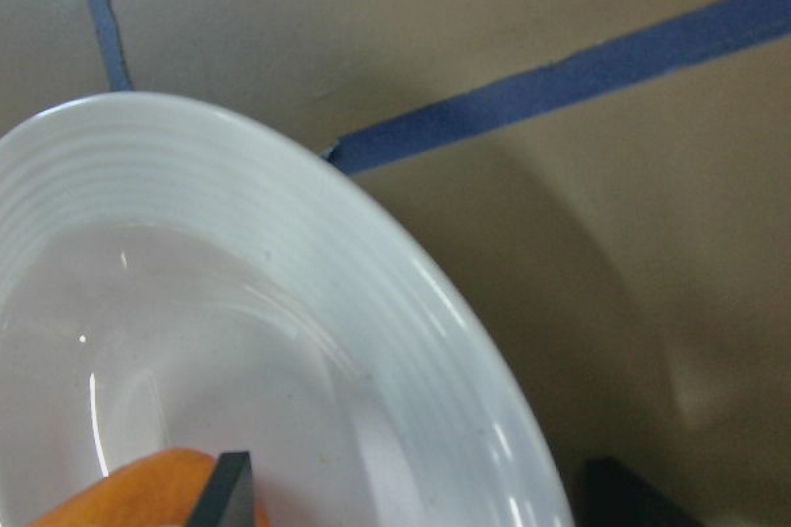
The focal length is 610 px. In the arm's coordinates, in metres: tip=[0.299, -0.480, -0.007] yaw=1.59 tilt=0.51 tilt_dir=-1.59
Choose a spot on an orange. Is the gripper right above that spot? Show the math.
Orange: at (149, 494)
Spot straight below the gripper: (416, 468)
Offset right in the image ≈ -0.045 m
Offset up in the image ≈ 0.005 m (measured parallel to the ground, though from here the point appears below the landing spot)
Image right, in the arm's axes = (cos(yaw), sin(yaw)) = (cos(1.59), sin(1.59)) = (-0.019, 1.000)
Image up, in the arm's axes = (-sin(yaw), cos(yaw)) = (-1.000, -0.019)
Move = offset right × image right + offset up × image up = -0.045 × (-0.019, 1.000) + 0.005 × (-1.000, -0.019) = (-0.004, -0.045) m
New position = tip + move = (0.299, -0.480) + (-0.004, -0.045) = (0.295, -0.525) m
Length of the move = √((-0.004)² + (-0.045)²) = 0.045 m
Lined up (within 0.02 m)? 0.045 ≥ 0.02, so no
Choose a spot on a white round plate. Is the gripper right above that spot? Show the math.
White round plate: at (171, 279)
Spot straight below the gripper: (416, 468)
Offset right in the image ≈ -0.063 m
Offset up in the image ≈ 0.049 m
Image right, in the arm's axes = (cos(yaw), sin(yaw)) = (cos(1.59), sin(1.59)) = (-0.019, 1.000)
Image up, in the arm's axes = (-sin(yaw), cos(yaw)) = (-1.000, -0.019)
Move = offset right × image right + offset up × image up = -0.063 × (-0.019, 1.000) + 0.049 × (-1.000, -0.019) = (-0.048, -0.064) m
New position = tip + move = (0.299, -0.480) + (-0.048, -0.064) = (0.251, -0.544) m
Length of the move = √((-0.048)² + (-0.064)²) = 0.080 m
Lined up (within 0.02 m)? 0.080 ≥ 0.02, so no
